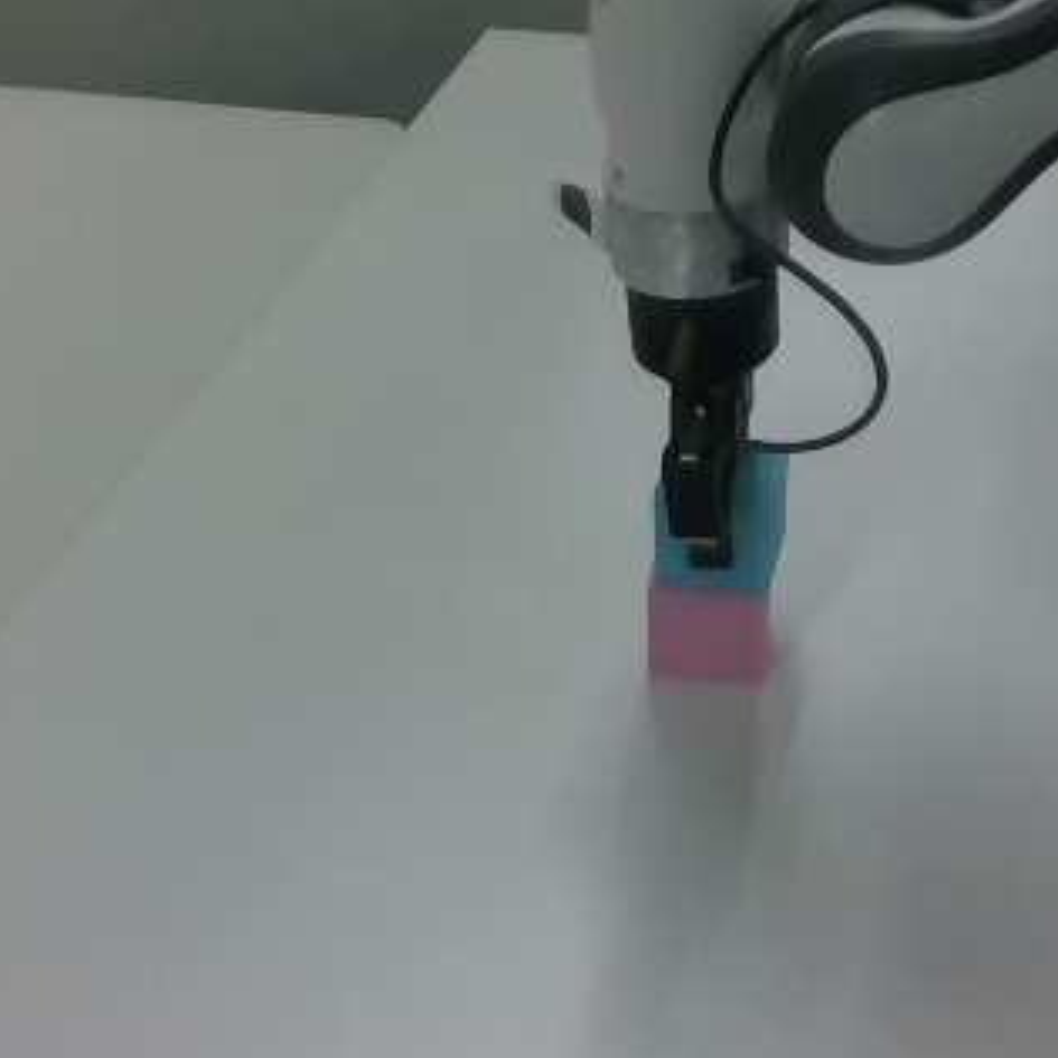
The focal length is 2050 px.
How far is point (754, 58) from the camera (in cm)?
90.5
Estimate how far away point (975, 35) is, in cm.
81.0
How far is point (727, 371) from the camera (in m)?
1.008
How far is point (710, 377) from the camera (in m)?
1.010
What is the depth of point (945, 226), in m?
0.842
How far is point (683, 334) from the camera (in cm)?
99.7
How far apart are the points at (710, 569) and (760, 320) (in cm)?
14.9
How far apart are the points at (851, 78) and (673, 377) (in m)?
0.224
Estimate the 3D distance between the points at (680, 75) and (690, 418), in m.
0.190
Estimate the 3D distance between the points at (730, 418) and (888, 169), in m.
0.235
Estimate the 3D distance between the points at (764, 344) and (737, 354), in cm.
1.6
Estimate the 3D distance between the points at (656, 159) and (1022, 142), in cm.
17.4
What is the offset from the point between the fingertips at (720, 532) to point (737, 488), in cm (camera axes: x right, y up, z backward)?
1.1, 2.4, -1.2
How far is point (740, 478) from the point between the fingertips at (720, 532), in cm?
3.3
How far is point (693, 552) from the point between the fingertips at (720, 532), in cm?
3.7
